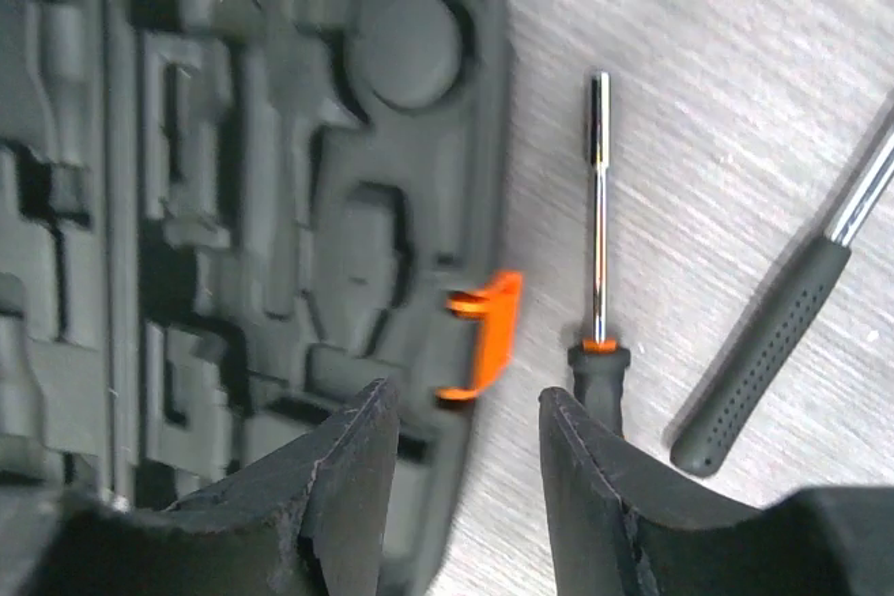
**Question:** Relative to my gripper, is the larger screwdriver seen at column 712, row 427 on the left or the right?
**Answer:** For the larger screwdriver seen at column 712, row 427, it's right.

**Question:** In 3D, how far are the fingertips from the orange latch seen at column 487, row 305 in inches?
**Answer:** My estimate: 3.0in.

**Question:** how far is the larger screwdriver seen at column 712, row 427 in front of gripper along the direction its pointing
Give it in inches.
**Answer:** 1.5in in the pointing direction.

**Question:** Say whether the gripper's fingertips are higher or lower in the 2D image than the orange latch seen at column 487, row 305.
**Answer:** In the 2D image, the gripper's fingertips appear lower than the orange latch seen at column 487, row 305.

